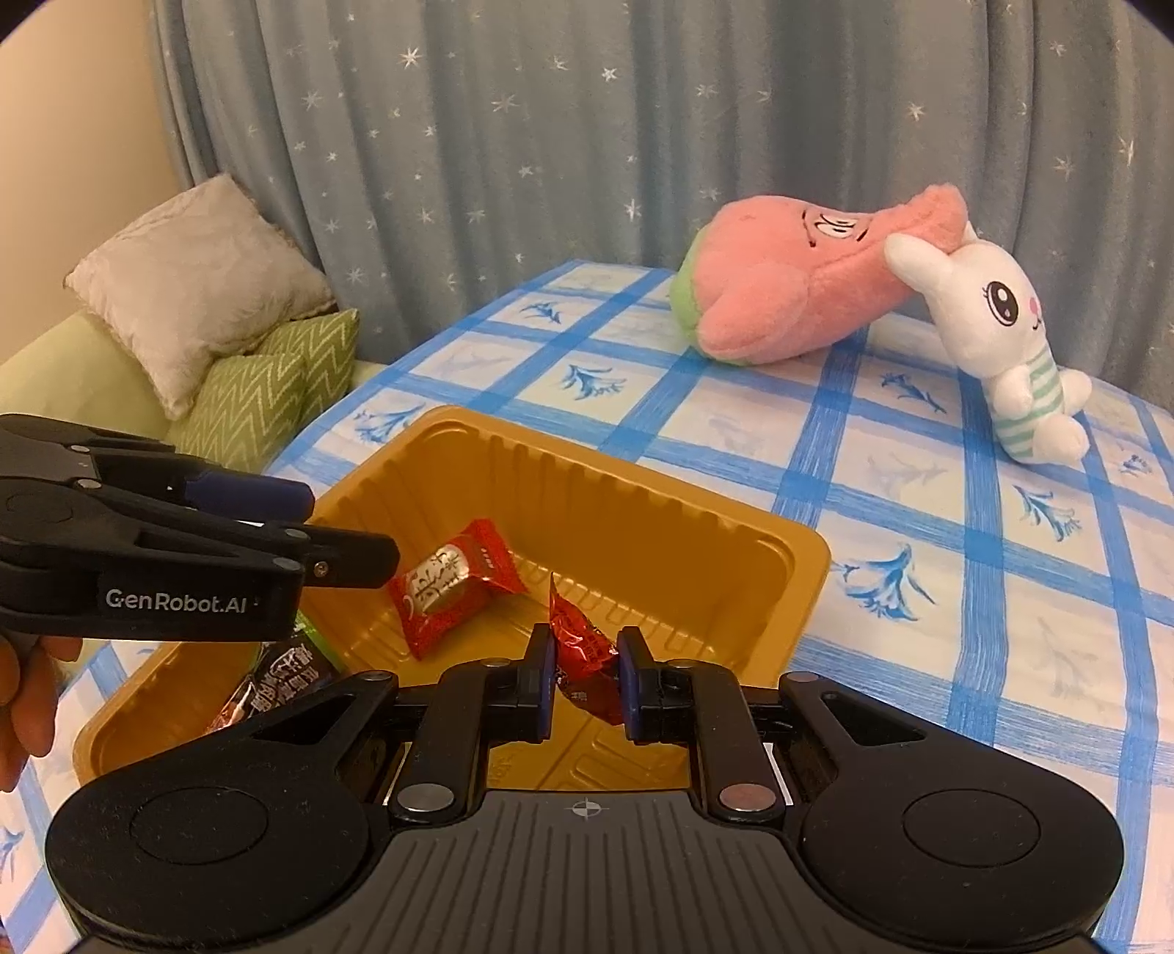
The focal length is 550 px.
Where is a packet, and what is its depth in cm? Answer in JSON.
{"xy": [454, 584], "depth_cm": 24.6}
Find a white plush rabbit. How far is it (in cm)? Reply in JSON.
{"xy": [984, 306], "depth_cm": 25.5}
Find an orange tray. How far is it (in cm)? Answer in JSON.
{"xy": [723, 581], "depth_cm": 22.7}
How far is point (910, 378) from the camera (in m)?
0.396
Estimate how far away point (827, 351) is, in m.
0.433
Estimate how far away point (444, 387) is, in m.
0.433
